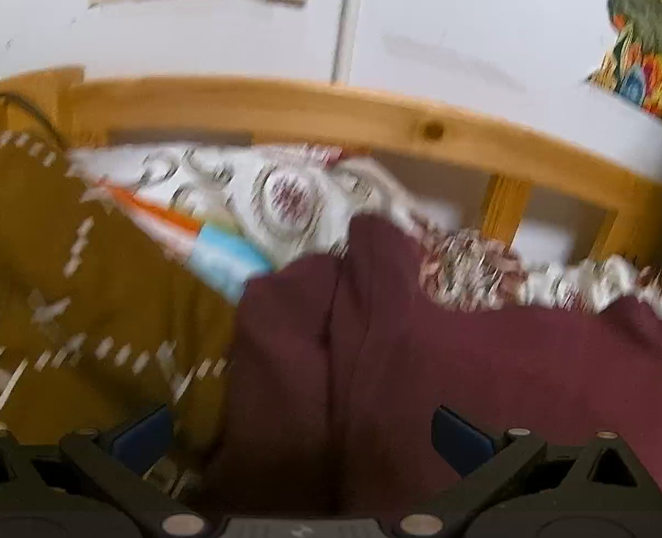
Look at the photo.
depth of the spot at [638, 283] relative to the spot at [97, 475], how much more
A rough figure will do. Tell me briefly.
Answer:
346 millimetres behind.
depth of the spot at [175, 239] relative to the spot at [106, 327], how much more
A rough figure will do. Tell me briefly.
Answer:
91 millimetres behind.
depth of the spot at [254, 311] relative to the spot at [97, 415], how much more
A rough figure will do. Tell me briefly.
Answer:
65 millimetres behind.
Distance, the spot at [254, 311] to the spot at [175, 239]? A rough figure will do. Tell me briefly.
Answer:
Around 78 millimetres.
What depth does the camera see the spot at [371, 312] at? A rough figure will do. Tell me briefly.
Answer:
The camera is 237 millimetres from the spot at [371, 312].
Next, the distance between the spot at [638, 283] and the spot at [97, 475]. A rough figure will do. Tell me briefly.
Answer:
approx 567 millimetres
In the actual world, the spot at [97, 415] is how far from the spot at [106, 327]? A rough figure will do. Tell me briefly.
Answer:
About 42 millimetres.
